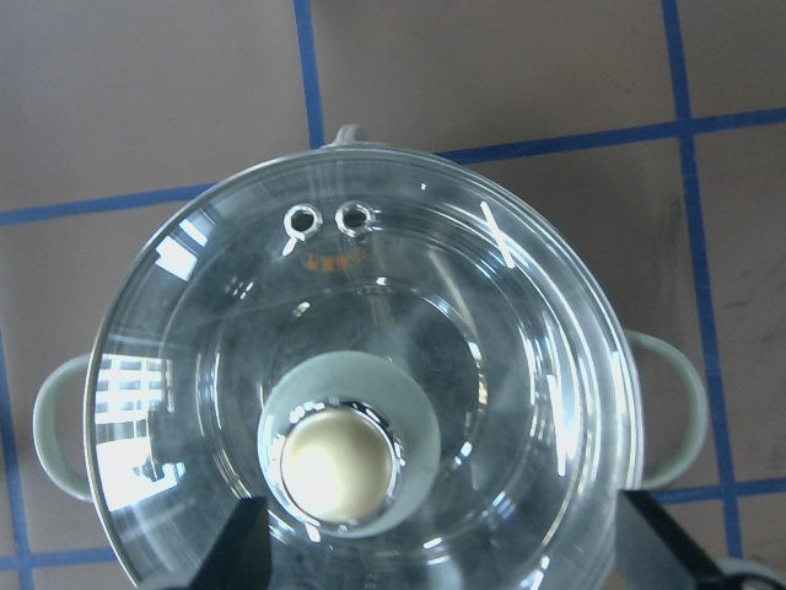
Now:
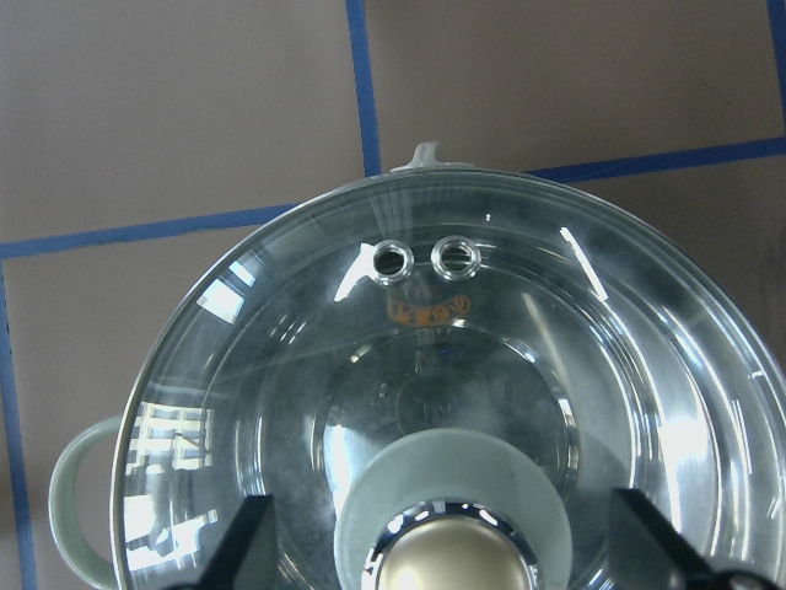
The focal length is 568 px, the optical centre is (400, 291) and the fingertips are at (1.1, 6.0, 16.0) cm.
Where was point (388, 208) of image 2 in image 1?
[305, 179]
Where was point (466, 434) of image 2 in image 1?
[360, 355]
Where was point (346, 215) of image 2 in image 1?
[273, 185]
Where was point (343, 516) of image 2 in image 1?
[264, 418]
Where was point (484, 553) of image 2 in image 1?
[364, 437]
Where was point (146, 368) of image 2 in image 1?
[106, 320]
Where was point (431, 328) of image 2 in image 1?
[361, 286]
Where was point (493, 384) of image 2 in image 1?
[414, 331]
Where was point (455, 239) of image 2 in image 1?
[354, 202]
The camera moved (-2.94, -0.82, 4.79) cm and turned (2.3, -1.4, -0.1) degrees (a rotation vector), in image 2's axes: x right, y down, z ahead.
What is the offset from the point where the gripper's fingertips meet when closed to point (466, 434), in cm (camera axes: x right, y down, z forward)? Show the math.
Same point in image 1: (360, 355)
Lens distortion: small
Corrected for the turn = (360, 355) rotated by (-2.3, 1.4, 0.1) degrees = (374, 378)
Disparity in x = 374 - 466 = -92 px
Pixels from centre = 374 - 400 = -26 px
Depth = (focal length · move right - pixels from centre · move ahead) / disparity = (568 · (-2.94) - (-26) · 4.79) / (-92) = (-1669.92 - (-124.54)) / (-92) = -1545.38 / (-92) = 16.8 cm
Right of the camera = (x - centre x) · depth / focal length = (466 - 400) · 16.8 / 568 = 2.0 cm
Down from the camera = (y - centre y) · depth / focal length = (434 - 291) · 16.8 / 568 = 4.2 cm
From the fingertips = (right, down, depth) - fingertips = (2.0, 4.2, 16.8) - (1.1, 6.0, 16.0) = (0.9, -1.8, 0.8) cm
Between the fingers? maybe
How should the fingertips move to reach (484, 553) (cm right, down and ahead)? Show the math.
Same point in image 1: (364, 437)
Lens distortion: small
Corrected for the turn = (364, 437) rotated by (-2.3, 1.4, 0.1) degrees = (377, 461)
Disparity in x = 377 - 484 = -107 px
Pixels from centre = 377 - 400 = -23 px
Depth = (focal length · move right - pixels from centre · move ahead) / disparity = (568 · (-2.94) - (-23) · 4.79) / (-107) = (-1669.92 - (-110.17)) / (-107) = -1559.75 / (-107) = 14.6 cm
Right of the camera = (x - centre x) · depth / focal length = (484 - 400) · 14.6 / 568 = 2.2 cm
Down from the camera = (y - centre y) · depth / focal length = (553 - 291) · 14.6 / 568 = 6.7 cm
From the fingertips = (right, down, depth) - fingertips = (2.2, 6.7, 14.6) - (1.1, 6.0, 16.0) = (1.1, 0.7, -1.4) cm
Between the fingers? yes
